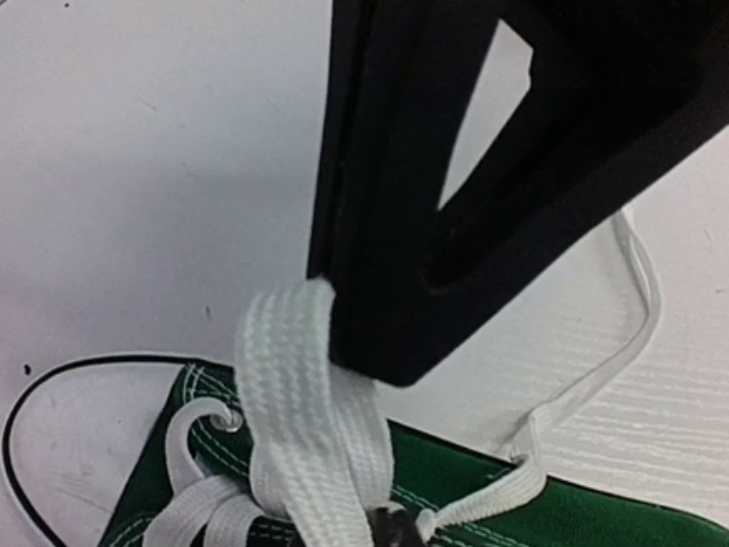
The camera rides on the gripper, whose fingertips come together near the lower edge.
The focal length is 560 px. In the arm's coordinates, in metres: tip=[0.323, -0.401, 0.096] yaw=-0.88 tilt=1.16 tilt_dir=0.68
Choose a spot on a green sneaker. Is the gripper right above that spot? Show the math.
Green sneaker: at (592, 534)
Where the gripper would land: (363, 527)
Error right in the picture ≈ 0.062 m
Error up in the picture ≈ 0.003 m
Picture right, in the arm's axes = (cos(yaw), sin(yaw)) = (cos(-0.88), sin(-0.88)) = (0.637, -0.771)
Picture up, in the arm's axes = (-sin(yaw), cos(yaw)) = (0.771, 0.637)
Move = error right × picture right + error up × picture up = 0.062 × (0.637, -0.771) + 0.003 × (0.771, 0.637) = (0.042, -0.046) m
Goal = tip + move = (0.323, -0.401) + (0.042, -0.046) = (0.365, -0.447) m
Length of the move = √(0.042² + (-0.046)²) = 0.062 m
Lined up (within 0.02 m)? 0.062 ≥ 0.02, so no
